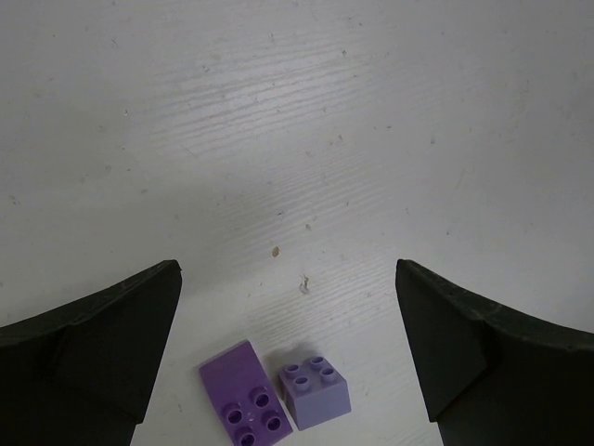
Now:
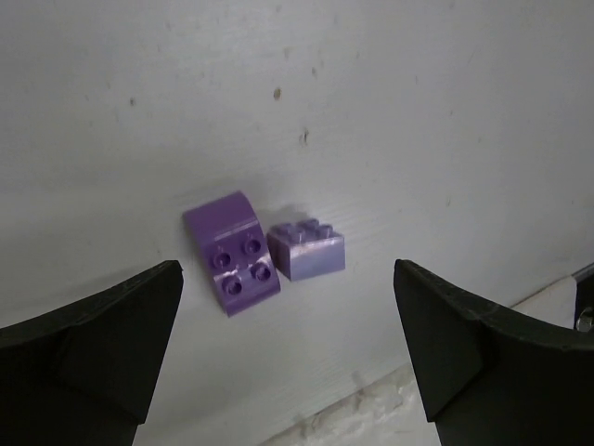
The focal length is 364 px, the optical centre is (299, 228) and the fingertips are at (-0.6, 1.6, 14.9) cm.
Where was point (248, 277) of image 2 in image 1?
[259, 428]
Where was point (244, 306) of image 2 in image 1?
out of view
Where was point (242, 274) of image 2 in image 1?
[254, 425]
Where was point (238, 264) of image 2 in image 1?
[249, 415]
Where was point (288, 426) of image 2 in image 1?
out of view
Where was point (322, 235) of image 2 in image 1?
[326, 381]
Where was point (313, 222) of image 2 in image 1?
[319, 362]
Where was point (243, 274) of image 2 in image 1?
[254, 425]
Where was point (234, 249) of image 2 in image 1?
[244, 400]
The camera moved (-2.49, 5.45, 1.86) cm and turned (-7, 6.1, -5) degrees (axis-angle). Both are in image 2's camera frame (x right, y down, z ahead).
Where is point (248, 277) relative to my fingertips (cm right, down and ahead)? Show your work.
Match in image 1: (259, 428)
Lens distortion: small
Without the rotation = (259, 428) rotated by (7, -6.1, 5) degrees = (208, 371)
Shift in y = 371 - 277 = 94 px
Pixels from centre = 371 - 228 = 143 px
Depth = (focal length * move down - pixels from centre * move ahead) / shift = (364 * 5.45 - 143 * 1.86) / 94 = (1983.8 - 265.98) / 94 = 1717.82 / 94 = 18.3 cm
Right of the camera = (x - centre x) * depth / focal length = (248 - 299) * 18.3 / 364 = -2.6 cm
Down from the camera = (y - centre y) * depth / focal length = (277 - 228) * 18.3 / 364 = 2.5 cm
Offset = (right, down, depth) - fingertips = (-2.6, 2.5, 18.3) - (-0.6, 1.6, 14.9) = (-2.0, 0.9, 3.4) cm
Between the fingers? no
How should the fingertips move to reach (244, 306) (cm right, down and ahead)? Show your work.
Match in image 1: out of view, so can't triangulate
Estimated depth ≈ 18.9 cm
Right of the camera = (x - centre x) * depth / focal length = (244 - 299) * 18.9 / 364 = -2.9 cm
Down from the camera = (y - centre y) * depth / focal length = (306 - 228) * 18.9 / 364 = 4.0 cm
Offset = (right, down, depth) - fingertips = (-2.9, 4.0, 18.9) - (-0.6, 1.6, 14.9) = (-2.3, 2.4, 4.0) cm
Between the fingers? no
